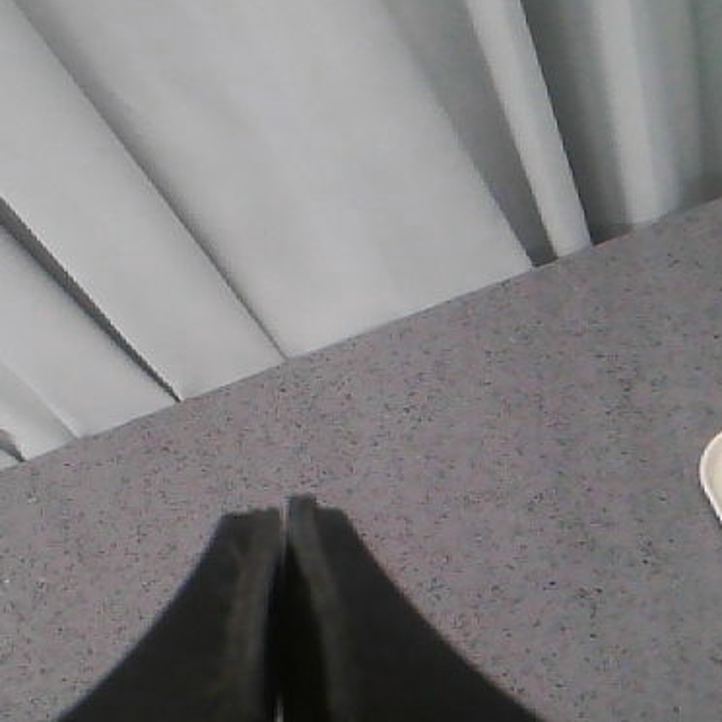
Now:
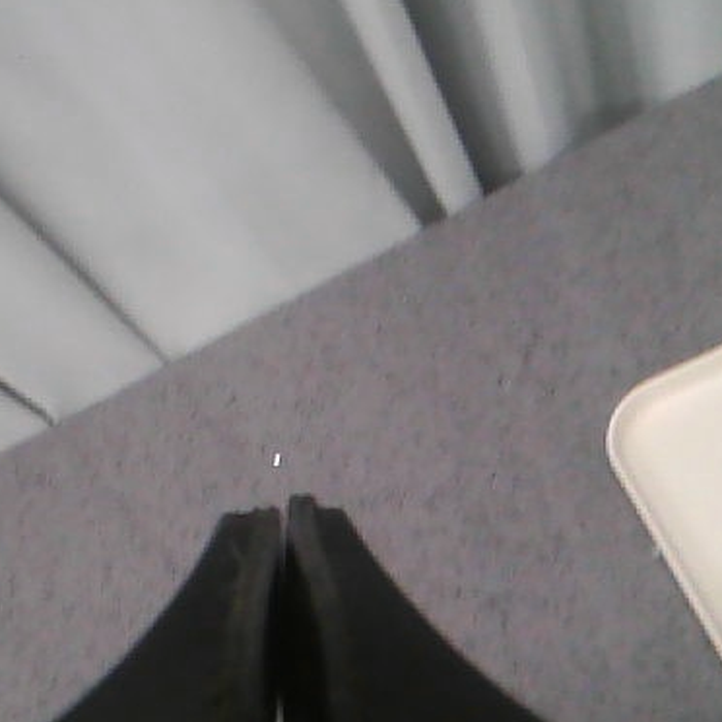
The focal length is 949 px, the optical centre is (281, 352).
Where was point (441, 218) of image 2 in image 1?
[552, 260]
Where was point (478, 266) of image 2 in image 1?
[587, 305]
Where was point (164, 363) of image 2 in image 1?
[285, 360]
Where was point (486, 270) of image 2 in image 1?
[594, 309]
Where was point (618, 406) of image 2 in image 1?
[711, 440]
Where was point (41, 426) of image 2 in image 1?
[169, 402]
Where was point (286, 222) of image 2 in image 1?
[418, 245]
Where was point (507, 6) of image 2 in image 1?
[644, 79]
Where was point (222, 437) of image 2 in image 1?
[339, 429]
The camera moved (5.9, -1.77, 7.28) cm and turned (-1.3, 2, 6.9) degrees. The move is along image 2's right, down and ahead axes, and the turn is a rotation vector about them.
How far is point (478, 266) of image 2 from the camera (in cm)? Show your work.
In image 1: (587, 305)
Lens distortion: small
Corrected for the turn = (587, 305) rotated by (1.3, -2, -6.9) degrees = (542, 250)
Parallax in x = 542 - 478 = 64 px
Pixels from centre = 542 - 281 = 261 px
Depth = (focal length * move right - pixels from centre * move ahead) / parallax = (949 * 5.9 - 261 * 7.28) / 64 = (5599.1 - 1900.08) / 64 = 3699.02 / 64 = 57.8 cm
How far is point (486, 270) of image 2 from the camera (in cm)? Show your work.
In image 1: (594, 309)
Lens distortion: small
Corrected for the turn = (594, 309) rotated by (1.3, -2, -6.9) degrees = (550, 253)
Parallax in x = 550 - 486 = 64 px
Pixels from centre = 550 - 281 = 269 px
Depth = (focal length * move right - pixels from centre * move ahead) / parallax = (949 * 5.9 - 269 * 7.28) / 64 = (5599.1 - 1958.32) / 64 = 3640.78 / 64 = 56.9 cm
